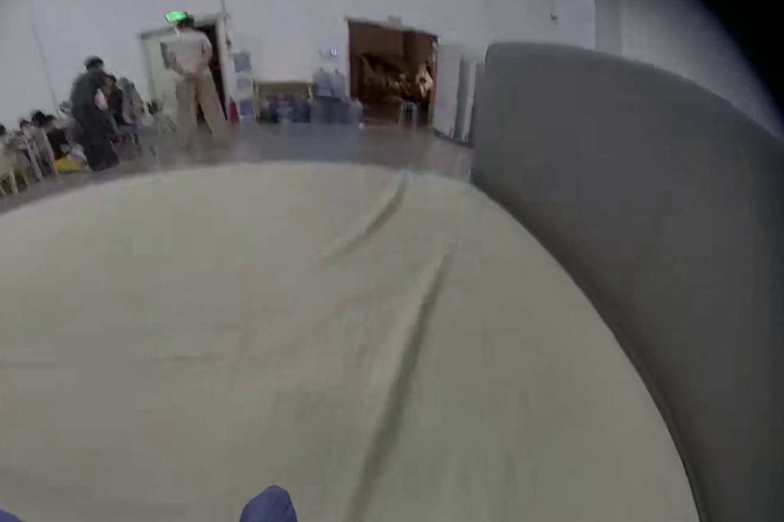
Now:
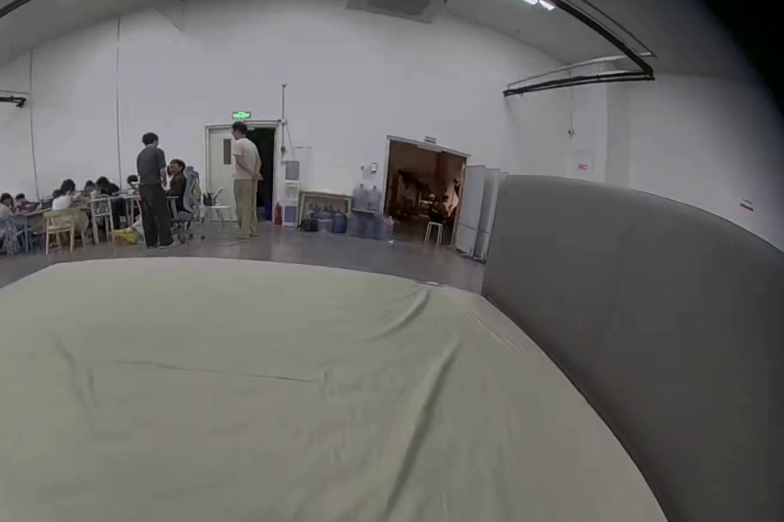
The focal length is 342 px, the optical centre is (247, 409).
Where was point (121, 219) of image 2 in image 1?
[62, 148]
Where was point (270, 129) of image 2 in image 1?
[211, 25]
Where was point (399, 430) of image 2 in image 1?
[343, 440]
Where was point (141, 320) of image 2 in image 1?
[26, 292]
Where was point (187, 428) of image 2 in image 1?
[43, 474]
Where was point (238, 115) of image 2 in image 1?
[172, 16]
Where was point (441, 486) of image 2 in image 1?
out of view
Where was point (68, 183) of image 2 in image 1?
out of view
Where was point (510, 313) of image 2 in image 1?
[508, 207]
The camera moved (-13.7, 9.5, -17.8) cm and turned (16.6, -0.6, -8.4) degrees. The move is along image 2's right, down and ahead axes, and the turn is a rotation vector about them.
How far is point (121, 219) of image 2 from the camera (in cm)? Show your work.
In image 1: (62, 148)
Lens distortion: too large to triangulate
Depth by eye ≈ 509.4 cm
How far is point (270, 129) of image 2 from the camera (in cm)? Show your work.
In image 1: (211, 25)
Lens distortion: too large to triangulate
Depth by eye ≈ 513.7 cm
